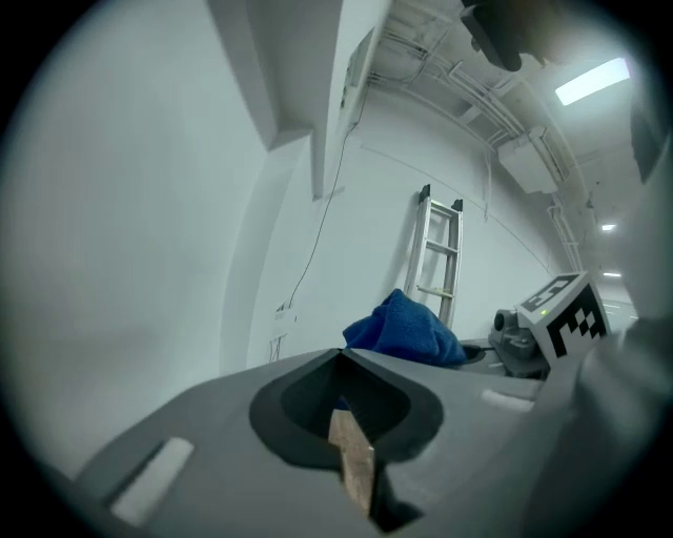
From where the picture was taken, the surface at x=374, y=180 is about 122.8 cm away.
The z-distance from the camera to the surface at x=283, y=274 is 80.5 cm.
As for the surface at x=335, y=190 and the surface at x=207, y=232, the farther away is the surface at x=335, y=190.
The Euclidean distance from the surface at x=374, y=204 to the surface at x=380, y=276 measures 60.2 cm.
From the camera, the surface at x=380, y=276 is more distant than the surface at x=220, y=159 by 100.3 cm.
Between the surface at x=220, y=159 and the surface at x=283, y=274, the distance is 60.5 cm.
The distance separating the surface at x=207, y=232 and the surface at x=374, y=180 is roughly 129.1 cm.
Judging by eye, the surface at x=374, y=204 is 124.0 cm from the camera.
